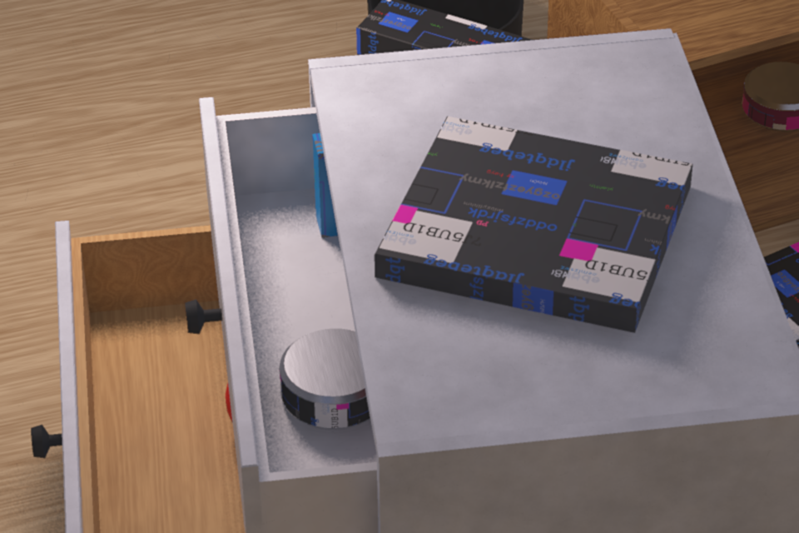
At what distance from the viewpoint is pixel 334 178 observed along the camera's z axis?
6.082 feet

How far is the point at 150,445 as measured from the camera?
6.432 ft

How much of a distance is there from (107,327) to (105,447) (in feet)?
0.492

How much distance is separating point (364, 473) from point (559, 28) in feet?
2.744

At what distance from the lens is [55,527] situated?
2073 mm

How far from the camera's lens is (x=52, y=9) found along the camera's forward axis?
268.6 cm

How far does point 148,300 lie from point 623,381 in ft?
1.858

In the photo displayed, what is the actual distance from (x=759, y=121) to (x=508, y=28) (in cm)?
28.5

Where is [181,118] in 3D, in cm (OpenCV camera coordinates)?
(-23.6, -16.0, 252.6)

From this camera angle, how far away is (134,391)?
201.0 cm

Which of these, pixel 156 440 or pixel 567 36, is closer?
pixel 156 440

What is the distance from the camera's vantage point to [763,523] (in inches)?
67.60

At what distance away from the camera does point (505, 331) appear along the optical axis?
1.716 meters

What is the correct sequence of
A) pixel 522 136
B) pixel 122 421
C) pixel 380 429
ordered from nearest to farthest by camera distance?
pixel 380 429 < pixel 522 136 < pixel 122 421

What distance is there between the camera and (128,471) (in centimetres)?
193.7

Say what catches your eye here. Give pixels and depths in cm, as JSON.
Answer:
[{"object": "can", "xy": [325, 380], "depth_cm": 179.5}]

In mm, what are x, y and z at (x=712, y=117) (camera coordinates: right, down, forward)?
(336, -160, 2502)

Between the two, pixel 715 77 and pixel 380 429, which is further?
pixel 715 77
